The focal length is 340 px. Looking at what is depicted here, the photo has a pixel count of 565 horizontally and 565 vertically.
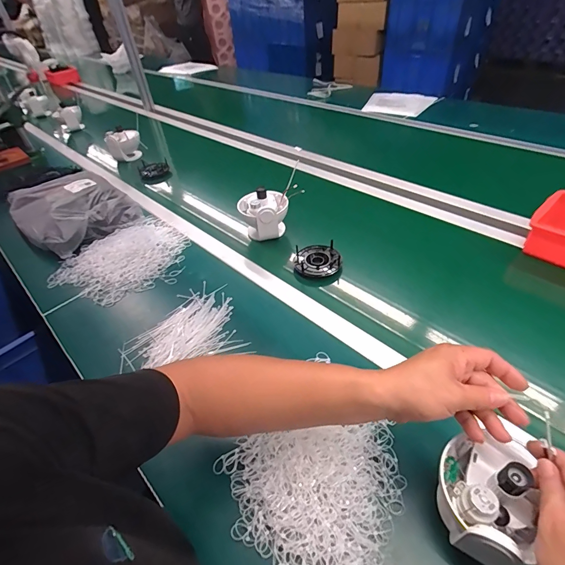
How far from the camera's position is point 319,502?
1.288 ft

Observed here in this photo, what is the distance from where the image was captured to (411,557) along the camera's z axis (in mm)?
367

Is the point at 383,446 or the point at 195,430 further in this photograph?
the point at 383,446

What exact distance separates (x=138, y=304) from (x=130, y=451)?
425 millimetres

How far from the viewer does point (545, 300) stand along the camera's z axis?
86.4 centimetres

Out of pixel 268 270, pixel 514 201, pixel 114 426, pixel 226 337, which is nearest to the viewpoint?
pixel 114 426

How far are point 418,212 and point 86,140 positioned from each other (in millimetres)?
1350

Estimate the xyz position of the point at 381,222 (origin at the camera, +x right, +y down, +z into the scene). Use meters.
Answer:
(0.276, -0.167, 0.958)

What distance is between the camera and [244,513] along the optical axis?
407mm

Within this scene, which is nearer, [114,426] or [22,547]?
[22,547]

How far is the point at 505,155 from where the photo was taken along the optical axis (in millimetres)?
1195

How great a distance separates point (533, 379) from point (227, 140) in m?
1.28

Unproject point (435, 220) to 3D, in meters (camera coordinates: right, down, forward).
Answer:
(0.420, -0.169, 0.939)

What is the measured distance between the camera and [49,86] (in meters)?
2.06

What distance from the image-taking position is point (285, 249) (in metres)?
0.85

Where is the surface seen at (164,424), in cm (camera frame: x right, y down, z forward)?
(-11.7, 14.1, 34.0)

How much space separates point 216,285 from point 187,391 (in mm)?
368

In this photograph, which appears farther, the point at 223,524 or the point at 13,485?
the point at 223,524

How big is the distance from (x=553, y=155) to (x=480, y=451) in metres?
1.11

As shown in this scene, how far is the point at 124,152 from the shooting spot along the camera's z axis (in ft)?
3.99

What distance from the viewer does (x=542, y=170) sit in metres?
1.11

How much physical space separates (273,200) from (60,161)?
826mm

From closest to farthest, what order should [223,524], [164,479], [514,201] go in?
1. [223,524]
2. [164,479]
3. [514,201]
